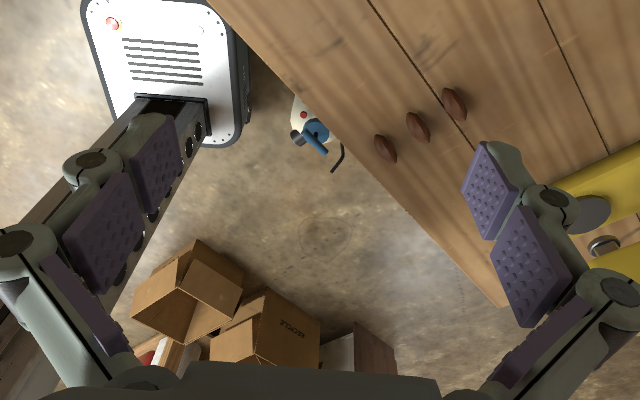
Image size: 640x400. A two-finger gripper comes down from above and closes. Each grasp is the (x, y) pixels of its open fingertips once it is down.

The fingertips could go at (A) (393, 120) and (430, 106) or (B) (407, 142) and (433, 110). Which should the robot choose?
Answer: B

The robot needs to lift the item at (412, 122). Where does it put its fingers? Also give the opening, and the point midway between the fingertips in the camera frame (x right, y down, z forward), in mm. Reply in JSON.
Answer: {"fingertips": [[404, 137], [432, 112]], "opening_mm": 42, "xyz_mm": [113, -86, 433]}

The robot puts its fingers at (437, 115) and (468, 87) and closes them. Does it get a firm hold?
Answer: Yes

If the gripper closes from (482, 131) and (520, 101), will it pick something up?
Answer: No

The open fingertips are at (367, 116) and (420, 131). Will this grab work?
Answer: No

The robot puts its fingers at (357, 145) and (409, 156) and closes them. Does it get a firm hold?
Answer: Yes

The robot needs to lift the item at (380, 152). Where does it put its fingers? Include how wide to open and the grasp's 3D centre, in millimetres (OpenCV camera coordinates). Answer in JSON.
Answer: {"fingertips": [[370, 154], [400, 137]], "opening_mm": 42, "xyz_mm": [78, -65, 453]}

